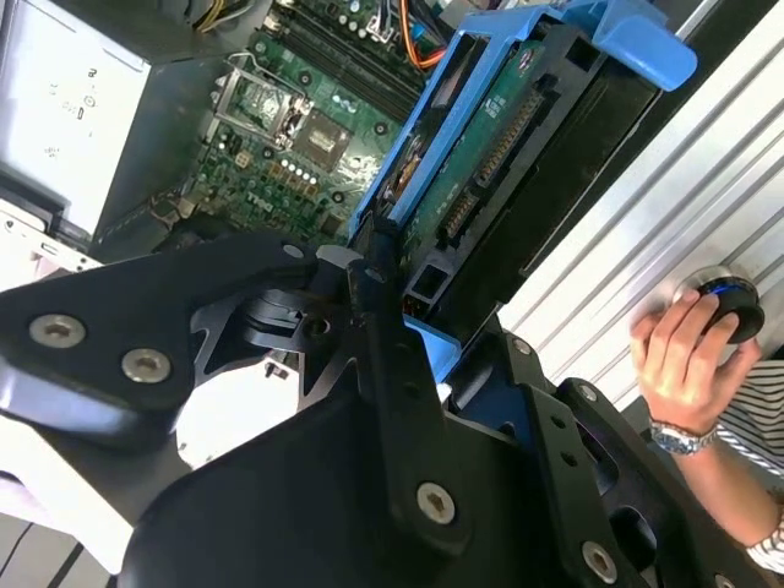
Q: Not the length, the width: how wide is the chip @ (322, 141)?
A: 40 mm
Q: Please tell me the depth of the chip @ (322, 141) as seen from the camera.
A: 430 mm
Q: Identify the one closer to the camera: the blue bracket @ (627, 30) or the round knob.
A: the blue bracket
